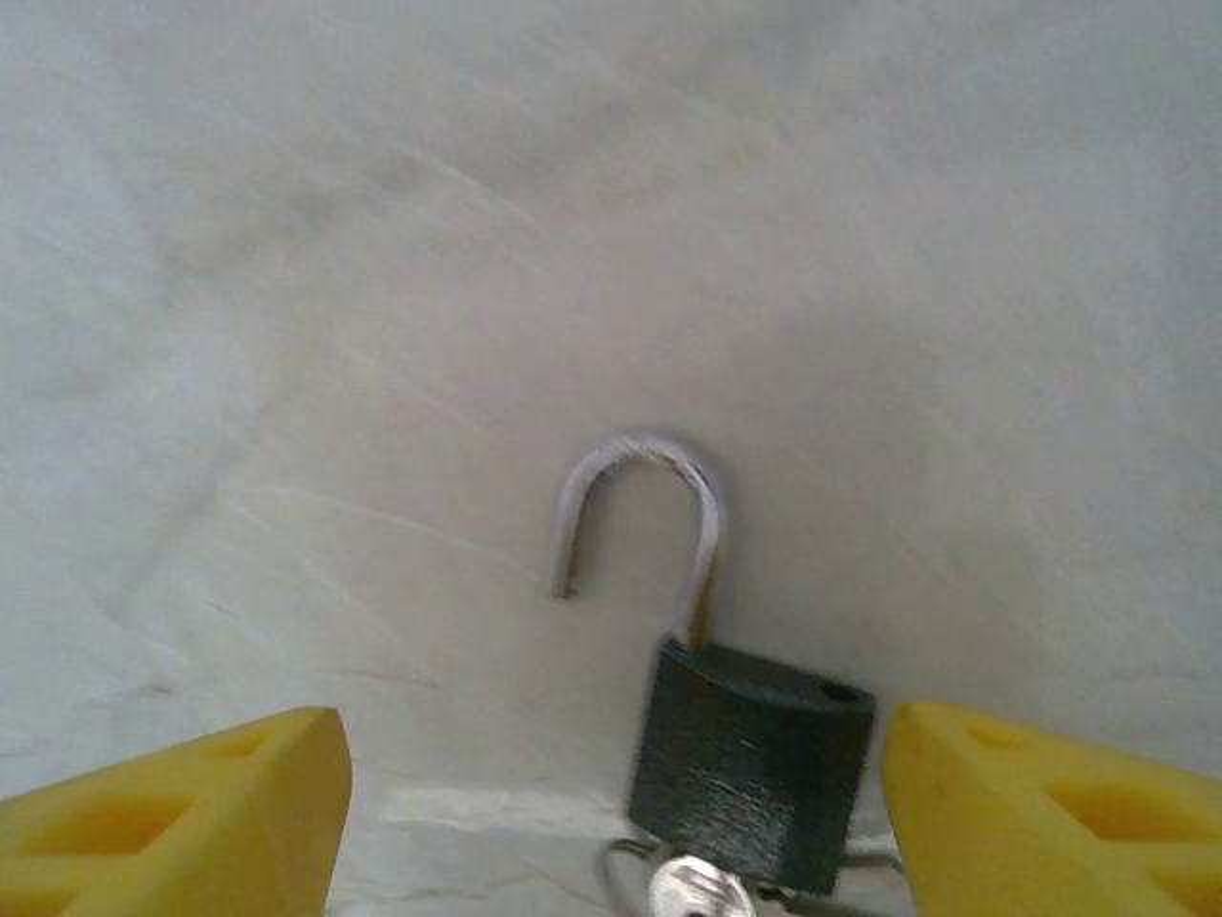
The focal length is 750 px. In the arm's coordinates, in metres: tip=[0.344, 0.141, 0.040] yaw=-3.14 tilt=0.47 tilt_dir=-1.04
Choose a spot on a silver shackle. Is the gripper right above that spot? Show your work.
Silver shackle: at (652, 447)
Spot straight below the gripper: (647, 688)
Gap right in the picture ~ 0.000 m
Gap up in the picture ~ 0.035 m
Picture right, in the arm's axes = (cos(yaw), sin(yaw)) = (cos(-3.14), sin(-3.14)) = (-1.000, -0.002)
Picture up, in the arm's axes = (-sin(yaw), cos(yaw)) = (0.002, -1.000)
Move = gap right * picture right + gap up * picture up = 0.000 * (-1.000, -0.002) + 0.035 * (0.002, -1.000) = (0.000, -0.035) m
Target = tip + move = (0.344, 0.141) + (0.000, -0.035) = (0.344, 0.106) m
Distance to move = sqrt(0.000**2 + (-0.035)**2) = 0.035 m
Lined up (within 0.02 m)? 0.035 >= 0.02, so no
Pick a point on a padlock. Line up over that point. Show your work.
Padlock: at (753, 746)
Spot straight below the gripper: (647, 688)
Gap right in the picture ~ 0.016 m
Gap up in the picture ~ -0.006 m
Picture right, in the arm's axes = (cos(yaw), sin(yaw)) = (cos(-3.14), sin(-3.14)) = (-1.000, -0.002)
Picture up, in the arm's axes = (-sin(yaw), cos(yaw)) = (0.002, -1.000)
Move = gap right * picture right + gap up * picture up = 0.016 * (-1.000, -0.002) + (-0.006) * (0.002, -1.000) = (-0.016, 0.006) m
Target = tip + move = (0.344, 0.141) + (-0.016, 0.006) = (0.328, 0.147) m
Distance to move = sqrt((-0.016)**2 + 0.006**2) = 0.017 m
Lined up before the move (within 0.02 m)? 0.017 < 0.02, so yes
